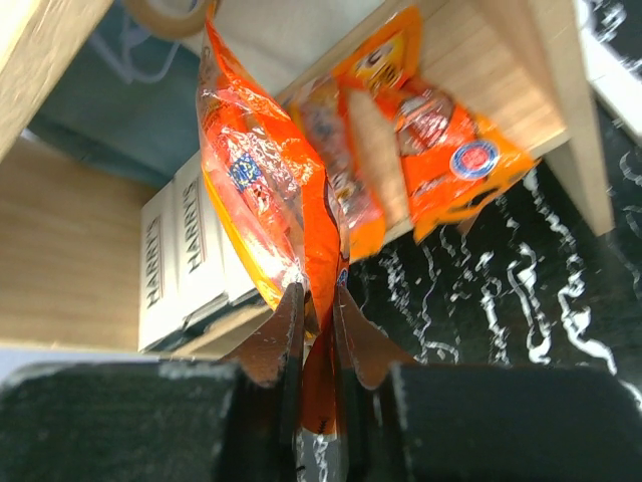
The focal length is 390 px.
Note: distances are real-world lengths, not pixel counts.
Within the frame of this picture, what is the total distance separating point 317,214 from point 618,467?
11.6 cm

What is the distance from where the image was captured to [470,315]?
0.431m

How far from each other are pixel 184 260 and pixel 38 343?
126 millimetres

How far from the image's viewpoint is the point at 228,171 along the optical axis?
0.161 metres

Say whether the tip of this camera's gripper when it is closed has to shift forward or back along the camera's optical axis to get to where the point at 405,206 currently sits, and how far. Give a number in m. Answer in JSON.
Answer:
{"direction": "forward", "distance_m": 0.114}

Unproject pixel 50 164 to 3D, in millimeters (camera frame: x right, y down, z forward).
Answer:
(-257, -76, 364)

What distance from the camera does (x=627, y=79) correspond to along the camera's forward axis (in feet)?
1.273

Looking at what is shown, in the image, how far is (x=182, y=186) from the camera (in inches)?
15.46

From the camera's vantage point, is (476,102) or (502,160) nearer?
(502,160)

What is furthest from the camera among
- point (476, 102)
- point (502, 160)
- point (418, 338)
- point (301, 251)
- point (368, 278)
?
point (368, 278)

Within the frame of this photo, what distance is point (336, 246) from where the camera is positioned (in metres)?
0.133

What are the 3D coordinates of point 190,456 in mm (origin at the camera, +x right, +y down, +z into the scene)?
(-11, 17, 31)

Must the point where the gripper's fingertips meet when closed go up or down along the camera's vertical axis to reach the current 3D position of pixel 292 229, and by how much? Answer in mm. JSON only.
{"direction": "up", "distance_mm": 25}

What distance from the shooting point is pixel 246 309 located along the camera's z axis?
1.055ft

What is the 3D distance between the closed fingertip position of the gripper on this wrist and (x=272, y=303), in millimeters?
20

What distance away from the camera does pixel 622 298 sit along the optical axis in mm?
352

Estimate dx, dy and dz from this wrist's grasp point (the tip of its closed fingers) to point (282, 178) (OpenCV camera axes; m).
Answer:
(-0.015, -0.045, 0.001)

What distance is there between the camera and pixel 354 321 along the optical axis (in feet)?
0.343

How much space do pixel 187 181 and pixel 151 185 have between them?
0.078 meters

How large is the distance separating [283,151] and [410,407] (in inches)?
5.17

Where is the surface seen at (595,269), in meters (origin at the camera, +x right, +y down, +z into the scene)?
(0.258, 0.023, 0.371)

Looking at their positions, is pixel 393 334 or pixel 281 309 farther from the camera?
pixel 393 334

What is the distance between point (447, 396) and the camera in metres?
0.032

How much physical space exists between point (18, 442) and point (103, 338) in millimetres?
359

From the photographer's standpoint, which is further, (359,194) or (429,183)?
(359,194)

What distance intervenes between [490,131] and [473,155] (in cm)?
1.8

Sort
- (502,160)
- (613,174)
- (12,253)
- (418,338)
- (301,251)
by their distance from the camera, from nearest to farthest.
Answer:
(301,251)
(502,160)
(12,253)
(613,174)
(418,338)
